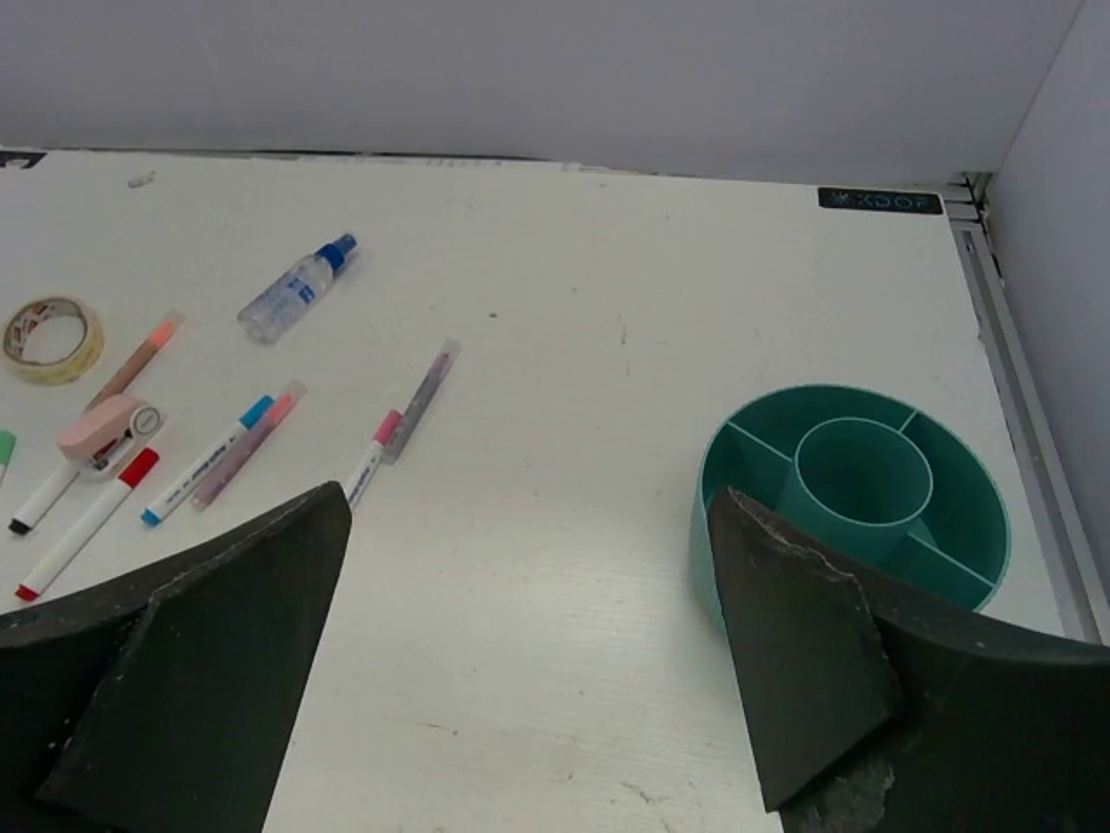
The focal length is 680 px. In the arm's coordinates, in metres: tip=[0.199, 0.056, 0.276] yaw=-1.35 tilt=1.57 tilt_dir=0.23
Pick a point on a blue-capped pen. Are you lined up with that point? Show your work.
Blue-capped pen: at (170, 498)
Where the gripper would land, going straight down: (583, 777)
Gap right in the picture ≈ -0.285 m
Gap up in the picture ≈ 0.174 m
Picture right, in the arm's axes = (cos(yaw), sin(yaw)) = (cos(-1.35), sin(-1.35)) = (0.219, -0.976)
Picture up, in the arm's axes = (-sin(yaw), cos(yaw)) = (0.976, 0.219)
Move = gap right · picture right + gap up · picture up = -0.285 · (0.219, -0.976) + 0.174 · (0.976, 0.219) = (0.107, 0.316) m
Target = tip + move = (0.199, 0.056) + (0.107, 0.316) = (0.306, 0.372) m
Distance to move = √(0.107² + 0.316²) = 0.334 m
Lined up (within 0.02 m)? 0.334 ≥ 0.02, so no
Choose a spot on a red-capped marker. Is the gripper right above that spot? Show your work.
Red-capped marker: at (117, 490)
Where the gripper would land, going straight down: (583, 777)
Gap right in the picture ≈ -0.328 m
Gap up in the picture ≈ 0.181 m
Picture right, in the arm's axes = (cos(yaw), sin(yaw)) = (cos(-1.35), sin(-1.35)) = (0.219, -0.976)
Picture up, in the arm's axes = (-sin(yaw), cos(yaw)) = (0.976, 0.219)
Move = gap right · picture right + gap up · picture up = -0.328 · (0.219, -0.976) + 0.181 · (0.976, 0.219) = (0.105, 0.360) m
Target = tip + move = (0.199, 0.056) + (0.105, 0.360) = (0.304, 0.416) m
Distance to move = √(0.105² + 0.360²) = 0.375 m
Lined up (within 0.02 m)? 0.375 ≥ 0.02, so no
